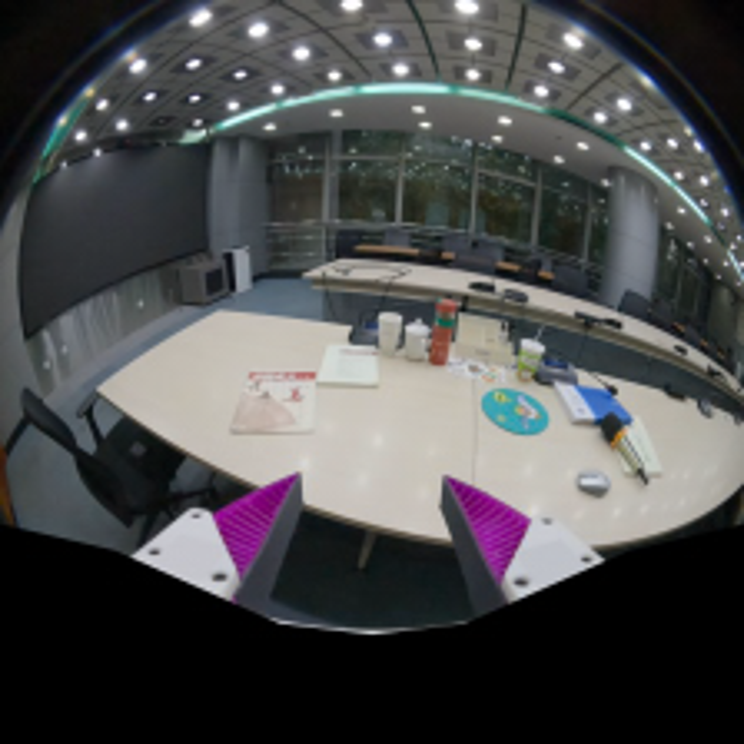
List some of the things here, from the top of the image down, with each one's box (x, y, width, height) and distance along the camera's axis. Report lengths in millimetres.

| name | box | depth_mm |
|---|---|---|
| black office chair | [382, 229, 30, 17] | 4366 |
| black office chair | [335, 229, 27, 30] | 3957 |
| black office chair | [415, 249, 30, 17] | 2896 |
| black office chair | [448, 252, 47, 24] | 2745 |
| black office chair | [551, 266, 40, 33] | 2932 |
| red bottle | [428, 299, 30, 66] | 899 |
| white cup | [379, 312, 23, 43] | 965 |
| white cup | [405, 319, 23, 43] | 957 |
| green and white cup | [518, 339, 27, 43] | 854 |
| white notebook | [316, 345, 63, 40] | 963 |
| red and white magazine | [229, 372, 87, 63] | 766 |
| blue folder | [578, 385, 53, 40] | 768 |
| teal round mat | [482, 389, 66, 46] | 766 |
| silver computer mouse | [578, 472, 33, 23] | 486 |

